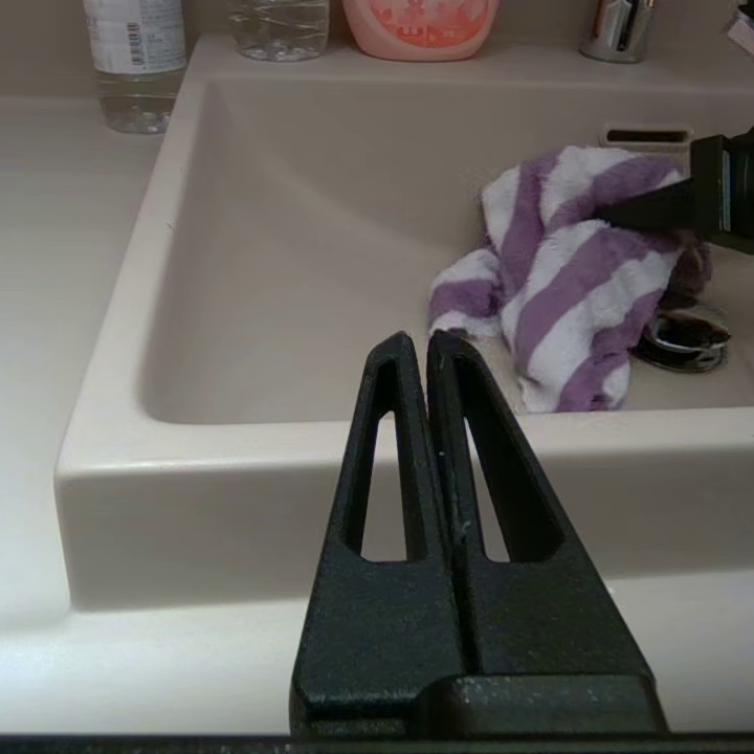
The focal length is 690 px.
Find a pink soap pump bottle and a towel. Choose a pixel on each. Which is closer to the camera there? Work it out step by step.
Pink soap pump bottle: at (407, 29), depth: about 44.1 cm
Towel: at (566, 281), depth: about 36.7 cm
Comparison: 36.7 < 44.1
Answer: towel
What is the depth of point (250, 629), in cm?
18.4
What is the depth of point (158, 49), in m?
0.441
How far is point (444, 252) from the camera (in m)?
0.465
